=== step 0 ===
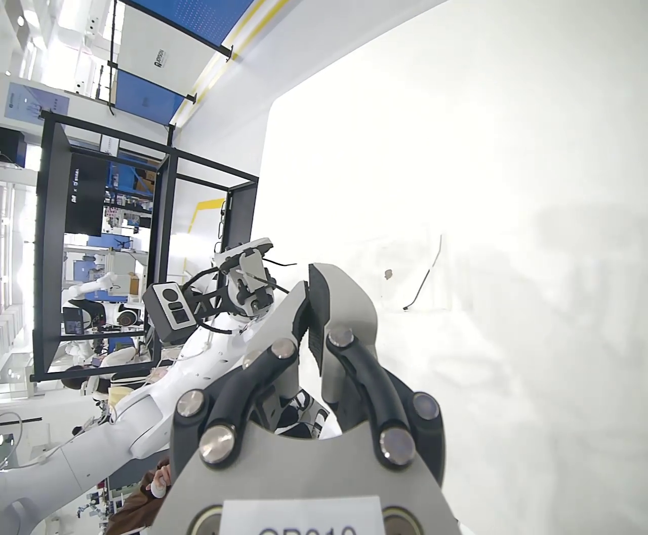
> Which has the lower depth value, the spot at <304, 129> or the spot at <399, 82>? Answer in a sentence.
Of the spot at <304, 129> and the spot at <399, 82>, the one in front from the camera's view is the spot at <399, 82>.
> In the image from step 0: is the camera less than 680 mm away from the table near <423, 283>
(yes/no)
yes
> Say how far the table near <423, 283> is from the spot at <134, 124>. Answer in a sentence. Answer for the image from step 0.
The estimated distance from the spot at <134, 124> to the table near <423, 283> is 4556 mm.
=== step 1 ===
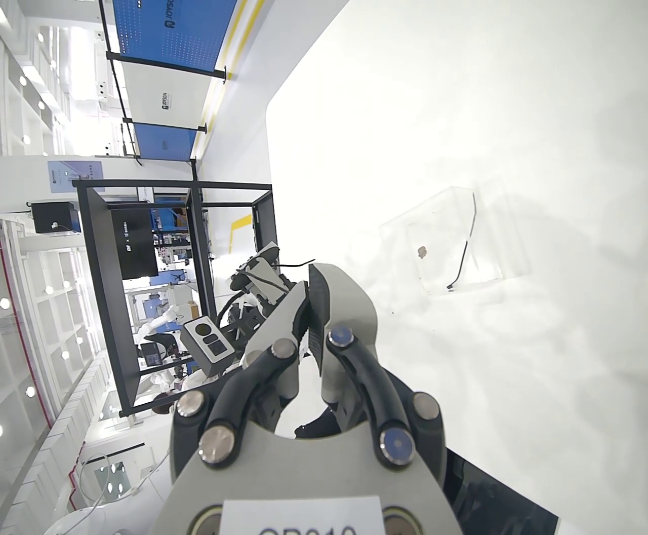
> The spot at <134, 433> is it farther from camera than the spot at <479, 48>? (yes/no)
yes
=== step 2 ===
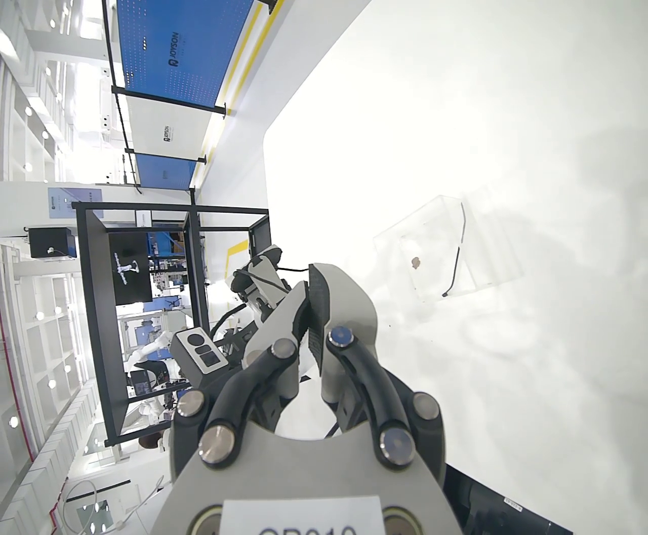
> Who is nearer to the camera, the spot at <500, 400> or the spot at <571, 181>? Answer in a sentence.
Looking at the spot at <500, 400> and the spot at <571, 181>, the camera sits closer to the spot at <571, 181>.
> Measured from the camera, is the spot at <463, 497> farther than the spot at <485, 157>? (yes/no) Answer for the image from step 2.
yes
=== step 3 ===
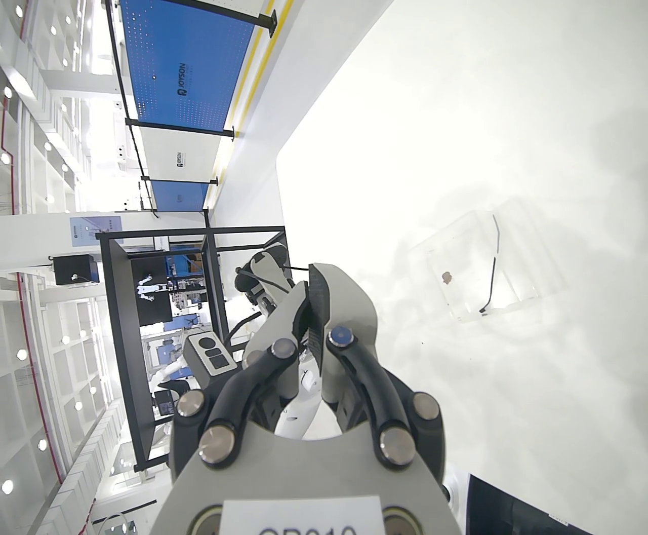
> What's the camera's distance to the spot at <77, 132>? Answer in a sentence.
The distance between the lens and the spot at <77, 132> is 3440 mm.
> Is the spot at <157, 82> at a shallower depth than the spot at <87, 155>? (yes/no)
yes
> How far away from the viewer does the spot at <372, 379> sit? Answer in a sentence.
Relative to the camera, the spot at <372, 379> sits at a depth of 71 mm.
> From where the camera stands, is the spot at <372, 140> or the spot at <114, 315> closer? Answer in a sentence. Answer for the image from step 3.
Of the spot at <372, 140> and the spot at <114, 315>, the camera is closer to the spot at <372, 140>.
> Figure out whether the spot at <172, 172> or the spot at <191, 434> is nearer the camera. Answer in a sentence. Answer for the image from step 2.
Looking at the spot at <191, 434> and the spot at <172, 172>, the camera sits closer to the spot at <191, 434>.
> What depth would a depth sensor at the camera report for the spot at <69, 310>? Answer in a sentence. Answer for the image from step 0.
The spot at <69, 310> has a depth from the camera of 1771 mm.
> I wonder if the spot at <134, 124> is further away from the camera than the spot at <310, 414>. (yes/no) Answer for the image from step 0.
yes
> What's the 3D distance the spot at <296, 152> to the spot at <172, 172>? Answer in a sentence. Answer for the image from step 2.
The spot at <296, 152> and the spot at <172, 172> sit about 3710 mm from each other.
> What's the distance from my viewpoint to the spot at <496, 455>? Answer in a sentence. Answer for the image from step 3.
Relative to the camera, the spot at <496, 455> sits at a depth of 251 mm.
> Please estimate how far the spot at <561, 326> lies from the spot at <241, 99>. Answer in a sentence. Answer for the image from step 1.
The direct distance between the spot at <561, 326> and the spot at <241, 99> works out to 2803 mm.
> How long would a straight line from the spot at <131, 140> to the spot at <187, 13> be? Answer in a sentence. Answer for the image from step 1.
The spot at <131, 140> and the spot at <187, 13> sit about 2320 mm from each other.
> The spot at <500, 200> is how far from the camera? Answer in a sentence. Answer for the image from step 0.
The spot at <500, 200> has a depth from the camera of 237 mm.
